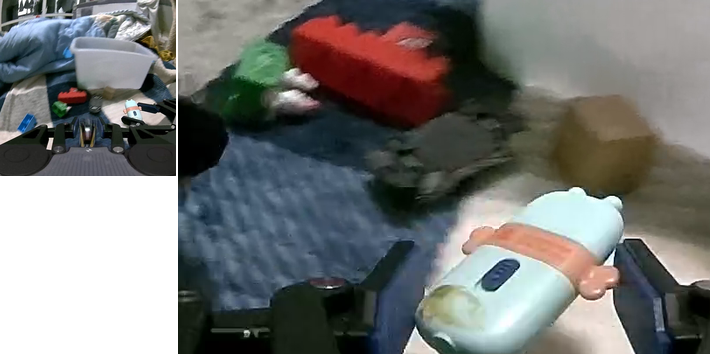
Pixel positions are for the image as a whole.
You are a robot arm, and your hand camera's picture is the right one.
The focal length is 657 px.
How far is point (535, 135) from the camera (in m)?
0.284
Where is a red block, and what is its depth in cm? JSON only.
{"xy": [368, 64], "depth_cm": 27.5}
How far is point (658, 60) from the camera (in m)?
0.271
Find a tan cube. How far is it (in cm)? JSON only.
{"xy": [606, 139], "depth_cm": 23.9}
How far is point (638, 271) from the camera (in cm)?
11.5
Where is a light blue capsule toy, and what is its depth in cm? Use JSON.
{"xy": [515, 289], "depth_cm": 12.4}
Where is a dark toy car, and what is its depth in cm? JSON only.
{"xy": [439, 159], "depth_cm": 23.9}
